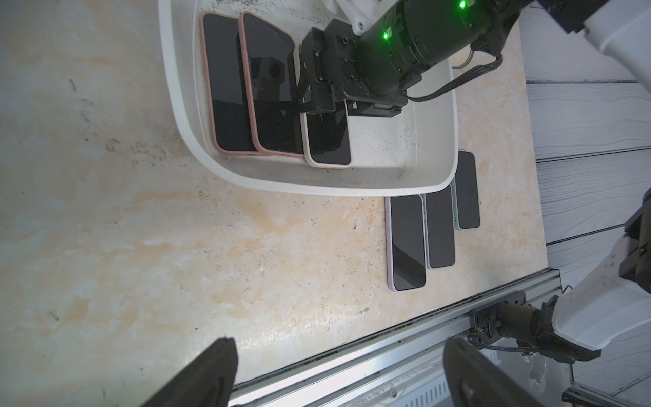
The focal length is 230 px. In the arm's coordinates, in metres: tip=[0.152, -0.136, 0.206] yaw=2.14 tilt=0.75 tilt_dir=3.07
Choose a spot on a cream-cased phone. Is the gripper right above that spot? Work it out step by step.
Cream-cased phone: pixel (327, 141)
Going straight down, the gripper lands at: (251, 276)
Offset right in the image ~ 0.087 m
Offset up in the image ~ 0.158 m
Image right, in the arm's axes = (cos(yaw), sin(yaw)) = (cos(2.14), sin(2.14)) = (-0.539, 0.842)
Image up, in the arm's axes = (-sin(yaw), cos(yaw)) = (-0.842, -0.539)
Move = offset right * image right + offset up * image up = 0.087 * (-0.539, 0.842) + 0.158 * (-0.842, -0.539) = (-0.180, -0.012) m
Goal = tip + move = (0.152, -0.136) + (-0.180, -0.012) = (-0.028, -0.148) m
Distance to move = sqrt((-0.180)**2 + (-0.012)**2) = 0.180 m
Lined up (within 0.02 m)? 0.180 >= 0.02, so no
